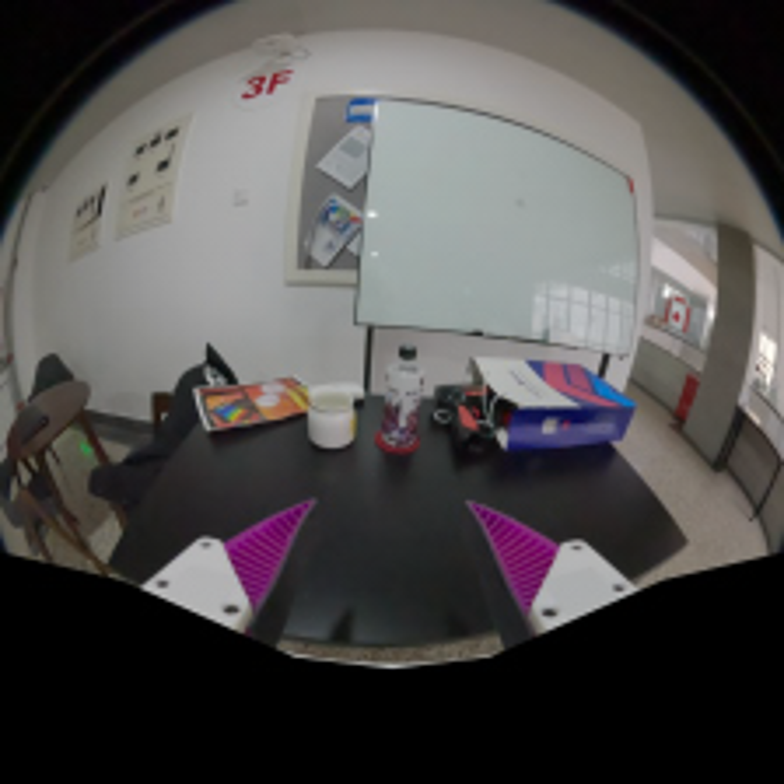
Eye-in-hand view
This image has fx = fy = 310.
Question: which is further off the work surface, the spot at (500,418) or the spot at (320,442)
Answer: The spot at (500,418)

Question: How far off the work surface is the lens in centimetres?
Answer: 34.1 cm

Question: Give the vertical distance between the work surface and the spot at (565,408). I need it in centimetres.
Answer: 10.2 cm

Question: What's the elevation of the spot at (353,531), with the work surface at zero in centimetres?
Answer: 0.0 cm

